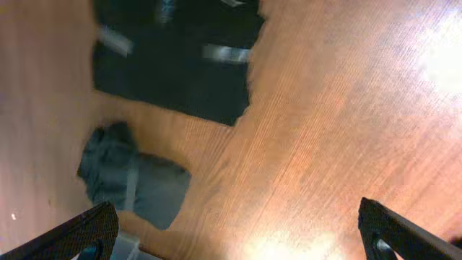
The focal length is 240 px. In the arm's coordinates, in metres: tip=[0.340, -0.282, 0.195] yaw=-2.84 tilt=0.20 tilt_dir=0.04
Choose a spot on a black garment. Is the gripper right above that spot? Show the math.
Black garment: at (180, 58)
Where the gripper would land: (262, 97)
Gap right in the picture ≈ -0.084 m
Gap up in the picture ≈ 0.046 m
Picture right, in the arm's axes = (cos(yaw), sin(yaw)) = (cos(-2.84), sin(-2.84)) = (-0.955, -0.297)
Picture up, in the arm's axes = (-sin(yaw), cos(yaw)) = (0.297, -0.955)
Move = gap right · picture right + gap up · picture up = -0.084 · (-0.955, -0.297) + 0.046 · (0.297, -0.955) = (0.094, -0.019) m
Target = tip + move = (0.340, -0.282) + (0.094, -0.019) = (0.434, -0.301) m
Length of the move = √(0.094² + (-0.019)²) = 0.096 m
Lined up (within 0.02 m)? 0.096 ≥ 0.02, so no
